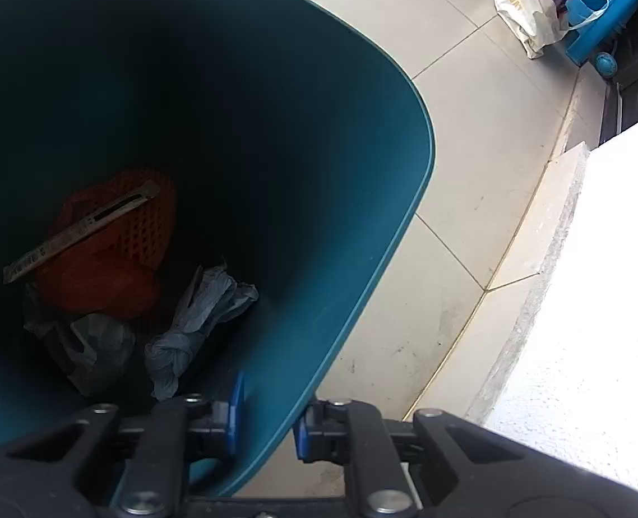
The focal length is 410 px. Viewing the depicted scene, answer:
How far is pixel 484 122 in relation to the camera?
66.4 centimetres

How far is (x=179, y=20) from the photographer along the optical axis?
0.658ft

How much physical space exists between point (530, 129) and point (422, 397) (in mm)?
589

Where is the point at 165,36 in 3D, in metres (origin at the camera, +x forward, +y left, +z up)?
(0.213, 0.088, 0.137)

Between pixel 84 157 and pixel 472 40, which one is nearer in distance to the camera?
pixel 84 157

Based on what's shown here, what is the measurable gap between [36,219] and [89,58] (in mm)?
133

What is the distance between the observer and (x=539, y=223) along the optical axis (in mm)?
551

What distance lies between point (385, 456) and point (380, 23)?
74.7cm

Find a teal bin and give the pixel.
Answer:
(333, 183)

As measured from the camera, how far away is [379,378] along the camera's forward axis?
1.427 ft

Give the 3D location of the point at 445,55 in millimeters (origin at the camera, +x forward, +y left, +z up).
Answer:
(694, -248, 384)

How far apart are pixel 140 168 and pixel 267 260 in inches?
5.33

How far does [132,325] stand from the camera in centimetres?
33.2

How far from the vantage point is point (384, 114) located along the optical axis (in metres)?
0.181

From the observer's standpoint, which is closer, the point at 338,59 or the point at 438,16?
the point at 338,59

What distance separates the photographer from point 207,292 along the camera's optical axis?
1.116ft

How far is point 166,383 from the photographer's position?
12.82 inches
